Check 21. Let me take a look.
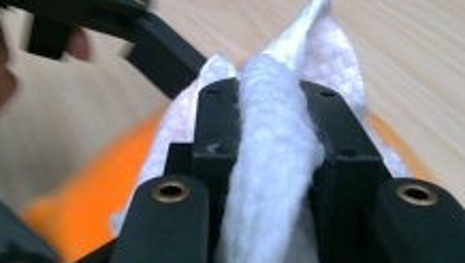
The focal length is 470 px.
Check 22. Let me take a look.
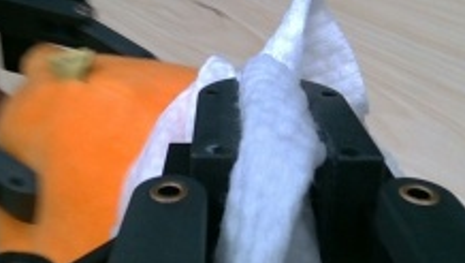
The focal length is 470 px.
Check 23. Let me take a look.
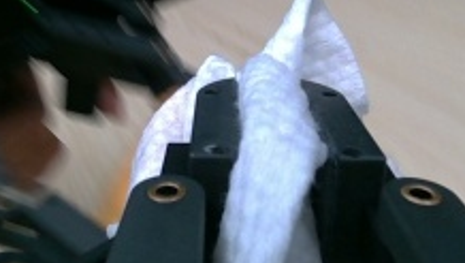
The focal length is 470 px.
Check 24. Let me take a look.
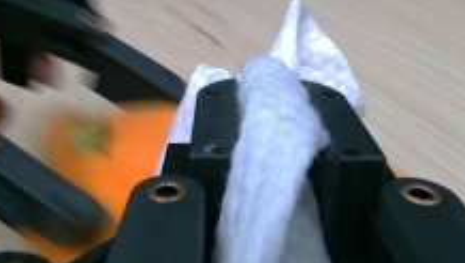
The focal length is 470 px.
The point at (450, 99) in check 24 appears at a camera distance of 32.5 cm.
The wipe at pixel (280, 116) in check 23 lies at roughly 8.5 cm from the camera.
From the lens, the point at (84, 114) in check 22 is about 13.0 cm away.
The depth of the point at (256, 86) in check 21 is 9.2 cm.
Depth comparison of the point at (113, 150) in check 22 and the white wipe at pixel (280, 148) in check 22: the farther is the point at (113, 150) in check 22.
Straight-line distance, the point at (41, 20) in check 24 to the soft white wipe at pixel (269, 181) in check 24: 11.7 cm.
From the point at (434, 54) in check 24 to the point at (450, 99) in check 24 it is 5.6 cm.
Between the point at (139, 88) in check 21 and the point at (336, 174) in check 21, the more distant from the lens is the point at (139, 88) in check 21.
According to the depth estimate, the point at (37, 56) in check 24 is 18.7 cm from the camera.
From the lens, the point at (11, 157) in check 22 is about 14.5 cm away.
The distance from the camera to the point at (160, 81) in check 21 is 18.0 cm.
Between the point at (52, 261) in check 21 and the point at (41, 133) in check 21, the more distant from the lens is the point at (41, 133) in check 21.
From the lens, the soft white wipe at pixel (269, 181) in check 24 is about 7.4 cm away.
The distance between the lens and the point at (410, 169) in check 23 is 28.4 cm.
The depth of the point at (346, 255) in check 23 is 7.9 cm.
